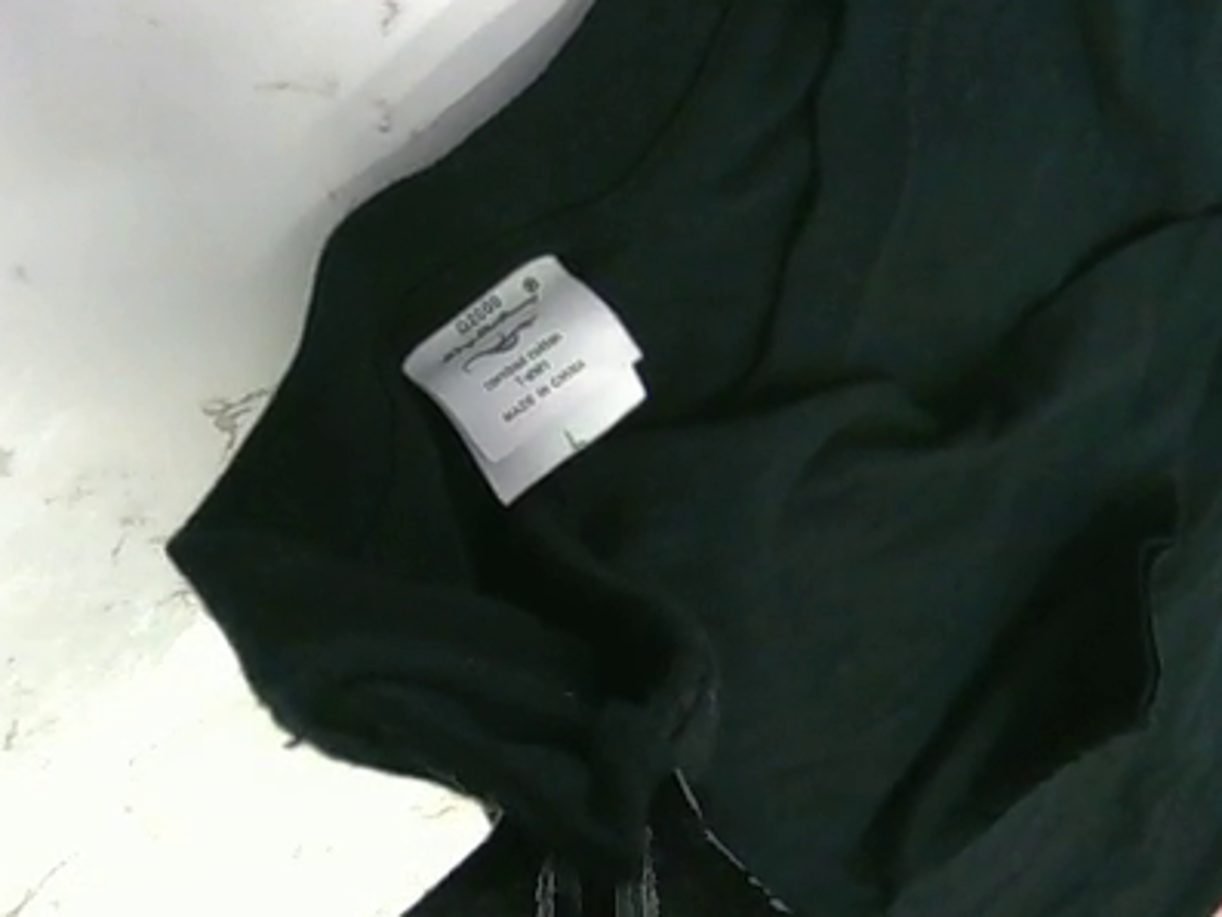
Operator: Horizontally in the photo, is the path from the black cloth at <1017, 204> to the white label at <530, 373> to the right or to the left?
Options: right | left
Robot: left
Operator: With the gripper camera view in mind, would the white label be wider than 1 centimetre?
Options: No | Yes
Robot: Yes
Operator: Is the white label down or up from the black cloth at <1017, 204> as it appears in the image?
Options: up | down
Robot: down
